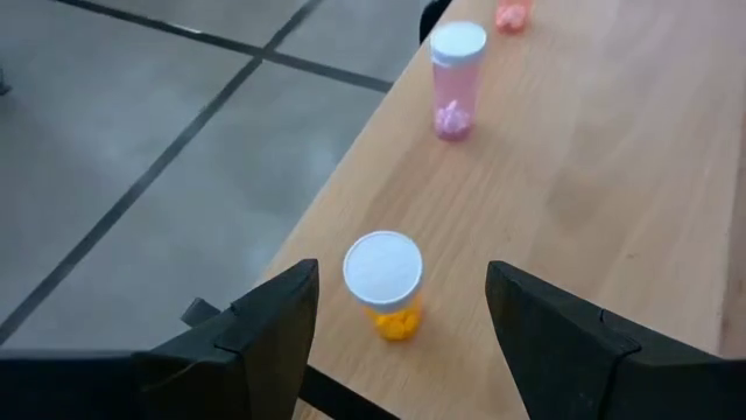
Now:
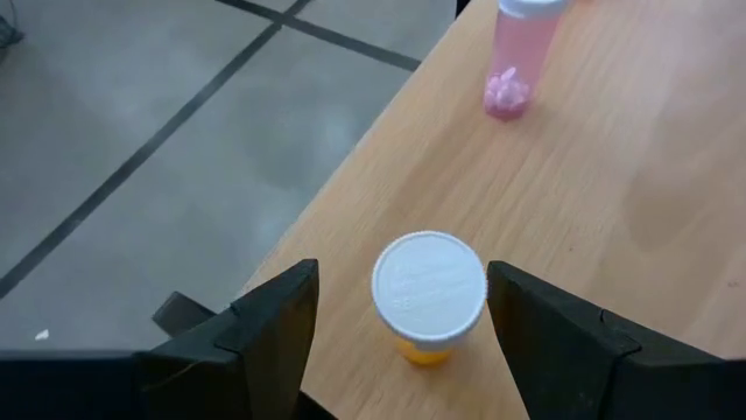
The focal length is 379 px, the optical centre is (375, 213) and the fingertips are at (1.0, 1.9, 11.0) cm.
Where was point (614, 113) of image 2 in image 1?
[540, 129]
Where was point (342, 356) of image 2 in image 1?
[332, 339]
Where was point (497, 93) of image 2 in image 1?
[444, 121]
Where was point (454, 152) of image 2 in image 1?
[413, 170]
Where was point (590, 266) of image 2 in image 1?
[524, 252]
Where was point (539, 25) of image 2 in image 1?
[465, 69]
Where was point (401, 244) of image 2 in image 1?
[364, 242]
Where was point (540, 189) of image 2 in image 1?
[482, 195]
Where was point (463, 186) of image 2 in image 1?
[421, 198]
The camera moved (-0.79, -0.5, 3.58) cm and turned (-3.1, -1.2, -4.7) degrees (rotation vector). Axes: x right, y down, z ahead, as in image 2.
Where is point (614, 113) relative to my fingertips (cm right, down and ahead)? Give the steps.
In image 1: (540, 129)
Lens distortion: small
Corrected for the turn = (540, 129) rotated by (3.1, 1.2, 4.7) degrees = (559, 121)
Disparity in x = 559 − 614 = -55 px
Pixels from centre = 559 − 375 = 184 px
Depth = (focal length × move right − pixels from centre × move ahead) / disparity = (379 × (-0.79) − 184 × 3.58) / (-55) = (-299.41 − 658.72) / (-55) = -958.13 / (-55) = 17.4 cm
Right of the camera = (x − centre x) × depth / focal length = (614 − 375) × 17.4 / 379 = 11.0 cm
Down from the camera = (y − centre y) × depth / focal length = (113 − 213) × 17.4 / 379 = -4.6 cm
From the fingertips = (right, down, depth) − fingertips = (11.0, -4.6, 17.4) − (1.0, 1.9, 11.0) = (10.0, -6.5, 6.4) cm
Would the fingertips close on that exact spot? no
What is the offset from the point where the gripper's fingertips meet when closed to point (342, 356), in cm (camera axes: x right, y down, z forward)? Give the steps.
In image 1: (332, 339)
Lens distortion: small
Corrected for the turn = (332, 339) rotated by (3.1, 1.2, 4.7) degrees = (331, 313)
Disparity in y = 313 − 356 = -43 px
Pixels from centre = 313 − 213 = 100 px
Depth = (focal length × move down − pixels from centre × move ahead) / disparity = (379 × (-0.5) − 100 × 3.58) / (-43) = (-189.5 − 358) / (-43) = -547.5 / (-43) = 12.7 cm
Right of the camera = (x − centre x) × depth / focal length = (342 − 375) × 12.7 / 379 = -1.1 cm
Down from the camera = (y − centre y) × depth / focal length = (356 − 213) × 12.7 / 379 = 4.8 cm
From the fingertips = (right, down, depth) − fingertips = (-1.1, 4.8, 12.7) − (1.0, 1.9, 11.0) = (-2.1, 2.9, 1.7) cm
Would the fingertips close on that exact spot? no
